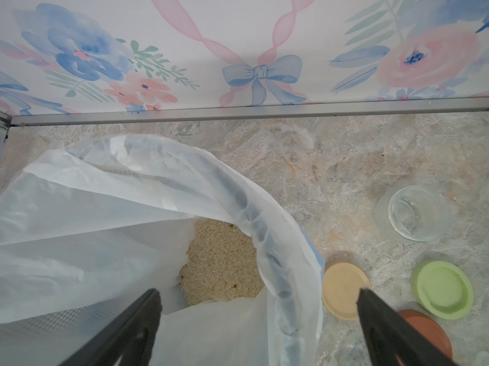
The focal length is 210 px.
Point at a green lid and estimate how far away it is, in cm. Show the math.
Pixel: (441, 284)
Endpoints: (430, 312), (454, 265)
Span in the image = sqrt((454 - 430)**2 + (312 - 265)**2) = 53 px
True span ~ 7.9 cm
Distance = focal length * true span / span in the image = 210 * 7.9 / 53 = 31.3 cm
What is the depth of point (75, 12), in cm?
29.3
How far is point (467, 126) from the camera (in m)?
0.394
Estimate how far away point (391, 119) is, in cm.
41.2
